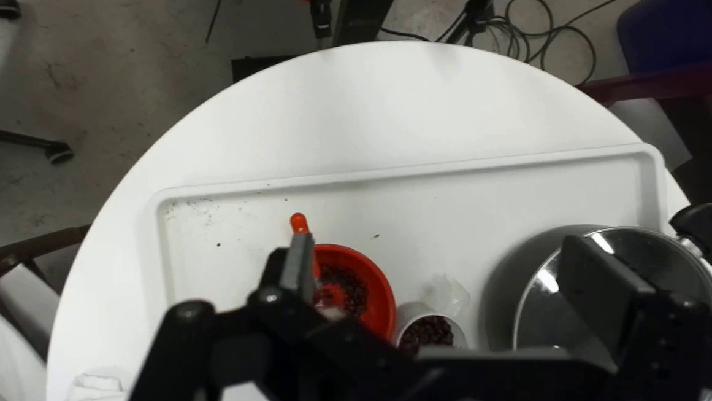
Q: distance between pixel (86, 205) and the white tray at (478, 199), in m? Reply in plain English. The distance of pixel (86, 205) from the white tray at (478, 199) is about 1.119m.
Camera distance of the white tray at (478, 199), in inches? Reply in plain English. From the lens, the white tray at (478, 199) is about 23.1in away.
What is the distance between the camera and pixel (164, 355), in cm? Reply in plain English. The z-distance from the camera to pixel (164, 355) is 9.1cm.
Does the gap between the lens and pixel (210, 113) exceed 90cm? No.
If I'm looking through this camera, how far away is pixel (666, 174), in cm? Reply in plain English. Seen from the camera, pixel (666, 174) lies at a depth of 60.4cm.
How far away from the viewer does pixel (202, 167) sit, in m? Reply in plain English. Pixel (202, 167) sits 0.548m from the camera.
